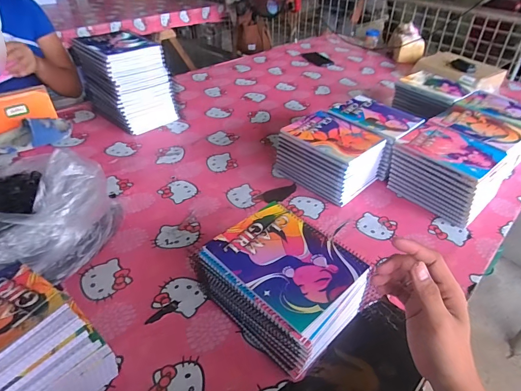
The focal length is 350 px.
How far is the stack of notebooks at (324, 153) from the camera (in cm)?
81.8
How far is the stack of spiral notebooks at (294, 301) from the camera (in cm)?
52.7
